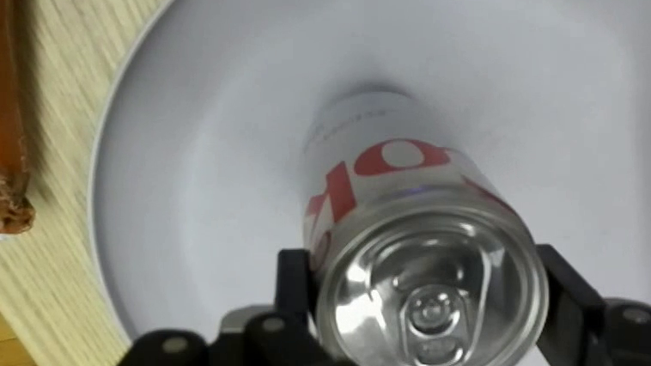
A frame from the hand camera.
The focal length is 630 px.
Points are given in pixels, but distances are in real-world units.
Q1. Tell me how far it is between the point at [307, 124] and the point at [323, 159].
A1. 4.9 cm

Q2. I want to know how far the point at [4, 180] is from the camera.
A2. 22.9 cm

Q3. Of the point at [307, 124] and the point at [323, 159], which one is farther from the camera?
A3. the point at [307, 124]

